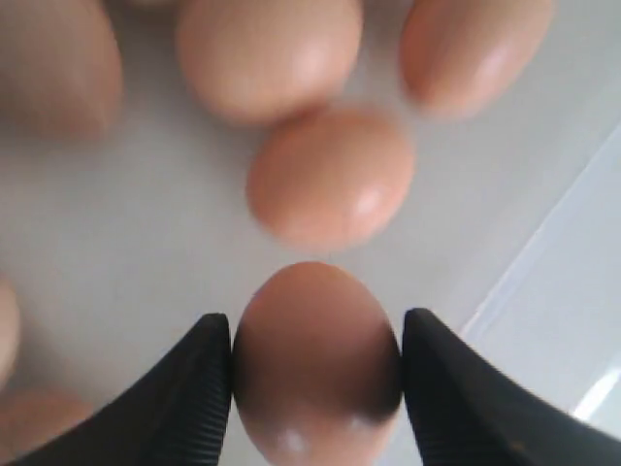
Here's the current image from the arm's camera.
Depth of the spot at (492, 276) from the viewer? 21.9 centimetres
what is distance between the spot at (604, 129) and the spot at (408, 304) 11.9 centimetres
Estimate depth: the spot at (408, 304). 21.3 centimetres
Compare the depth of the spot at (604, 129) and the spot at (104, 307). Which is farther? The spot at (604, 129)
